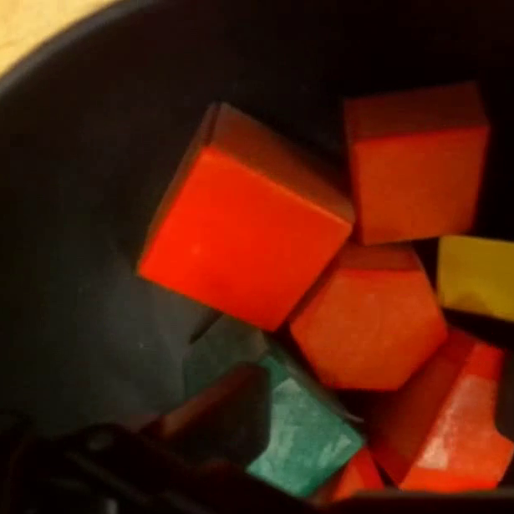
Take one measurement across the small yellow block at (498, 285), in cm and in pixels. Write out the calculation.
Real size ~ 1.9 cm
Endpoints: (494, 317), (504, 242)
Size in the image = sqrt((504 - 494)**2 + (317 - 242)**2) = 76 px
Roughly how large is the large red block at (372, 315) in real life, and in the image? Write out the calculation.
Real size ~ 4.1 cm
Endpoints: (317, 374), (421, 265)
Size in the image = sqrt((421 - 317)**2 + (374 - 265)**2) = 151 px
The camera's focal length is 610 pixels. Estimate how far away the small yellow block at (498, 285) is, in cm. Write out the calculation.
Depth = focal length * real size / size in the image = 610 * 1.9 / 76 = 15.2 cm
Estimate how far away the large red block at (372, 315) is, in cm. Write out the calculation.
Depth = focal length * real size / size in the image = 610 * 4.1 / 151 = 16.6 cm
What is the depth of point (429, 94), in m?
0.138
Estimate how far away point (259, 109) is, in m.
0.156
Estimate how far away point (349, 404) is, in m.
0.188
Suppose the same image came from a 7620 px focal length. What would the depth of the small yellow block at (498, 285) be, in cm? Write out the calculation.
Depth = focal length * real size / size in the image = 7620 * 1.9 / 76 = 190.5 cm
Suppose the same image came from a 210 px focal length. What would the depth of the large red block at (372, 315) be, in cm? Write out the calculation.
Depth = focal length * real size / size in the image = 210 * 4.1 / 151 = 5.7 cm
